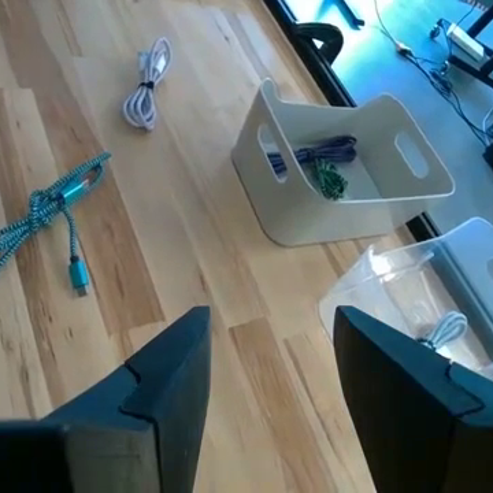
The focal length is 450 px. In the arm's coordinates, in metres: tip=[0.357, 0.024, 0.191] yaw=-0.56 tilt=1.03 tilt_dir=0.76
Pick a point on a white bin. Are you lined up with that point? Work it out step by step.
White bin: at (397, 175)
Going straight down, the gripper lands at: (127, 463)
Error right in the picture ≈ 0.250 m
Error up in the picture ≈ 0.303 m
Picture right, in the arm's axes = (cos(yaw), sin(yaw)) = (cos(-0.56), sin(-0.56)) = (0.847, -0.531)
Picture up, in the arm's axes = (-sin(yaw), cos(yaw)) = (0.531, 0.847)
Move = error right × picture right + error up × picture up = 0.250 × (0.847, -0.531) + 0.303 × (0.531, 0.847) = (0.373, 0.124) m
Goal = tip + move = (0.357, 0.024) + (0.373, 0.124) = (0.730, 0.148) m
Distance to move = √(0.373² + 0.124²) = 0.393 m
Lined up (within 0.02 m)? 0.393 ≥ 0.02, so no
